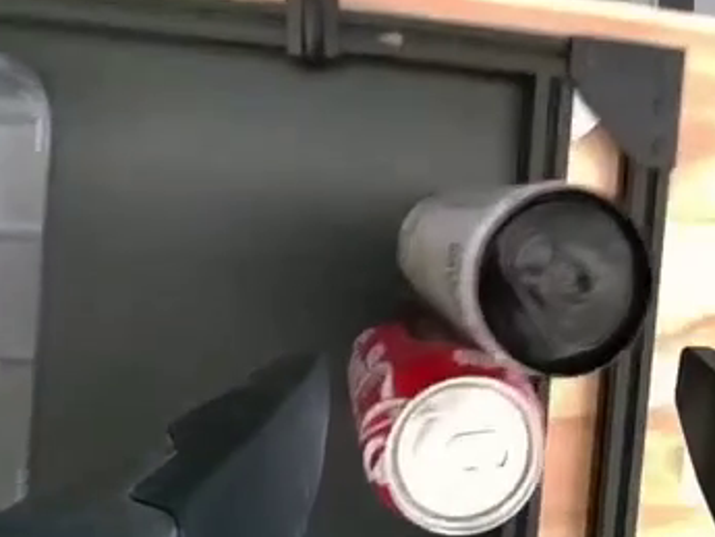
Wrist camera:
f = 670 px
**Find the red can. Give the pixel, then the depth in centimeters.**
(450, 430), 22.0 cm

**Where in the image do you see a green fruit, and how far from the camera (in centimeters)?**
I don't see any green fruit in this image.

